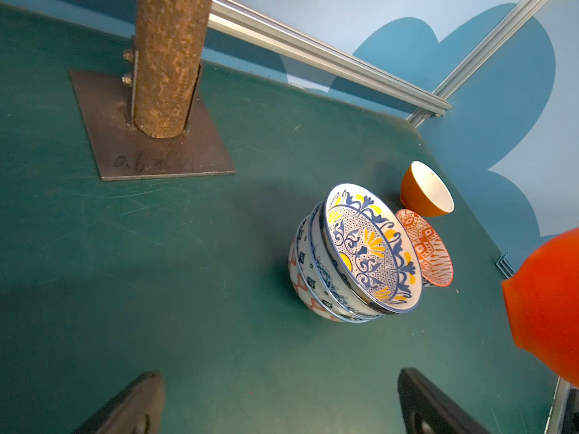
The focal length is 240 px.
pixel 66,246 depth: 17.9 centimeters.
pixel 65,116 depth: 23.0 centimeters.
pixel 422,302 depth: 36.7 centimeters.
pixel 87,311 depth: 16.6 centimeters.
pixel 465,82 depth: 69.4 centimeters.
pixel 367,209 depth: 25.3 centimeters.
